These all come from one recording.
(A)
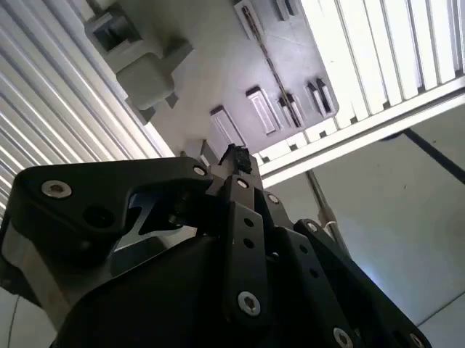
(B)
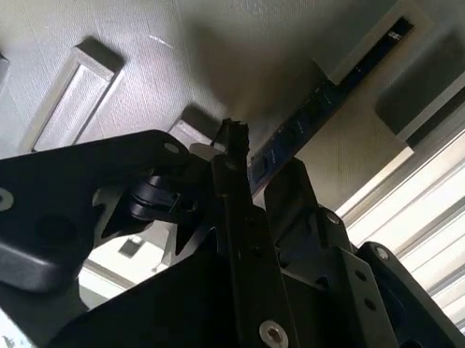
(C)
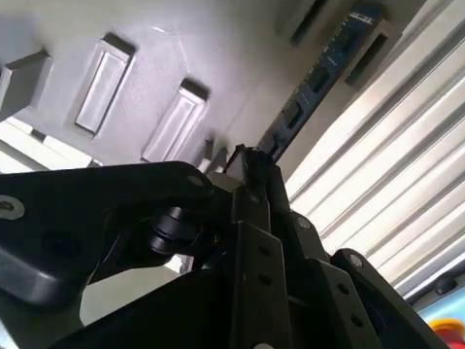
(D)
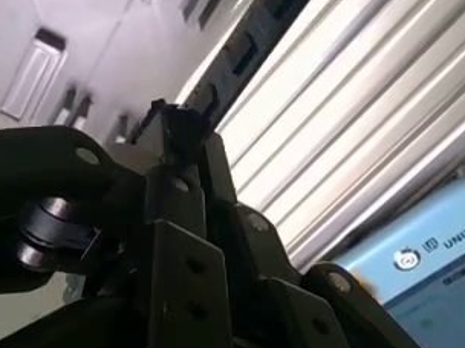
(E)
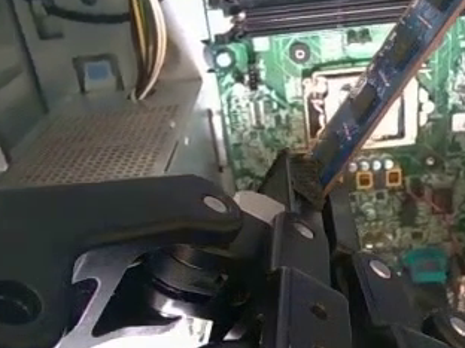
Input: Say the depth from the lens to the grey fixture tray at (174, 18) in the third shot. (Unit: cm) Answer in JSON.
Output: {"value_cm": 21}
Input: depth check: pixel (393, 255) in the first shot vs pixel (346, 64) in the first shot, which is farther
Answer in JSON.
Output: {"value": "pixel (393, 255) in the first shot"}
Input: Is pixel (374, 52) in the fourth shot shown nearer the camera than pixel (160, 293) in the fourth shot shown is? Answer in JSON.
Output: {"value": false}
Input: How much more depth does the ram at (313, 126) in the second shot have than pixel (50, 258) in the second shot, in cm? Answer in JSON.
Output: {"value_cm": 7}
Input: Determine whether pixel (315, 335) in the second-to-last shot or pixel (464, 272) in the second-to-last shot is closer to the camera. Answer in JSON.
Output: {"value": "pixel (315, 335) in the second-to-last shot"}
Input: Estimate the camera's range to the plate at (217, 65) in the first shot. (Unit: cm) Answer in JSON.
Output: {"value_cm": 31}
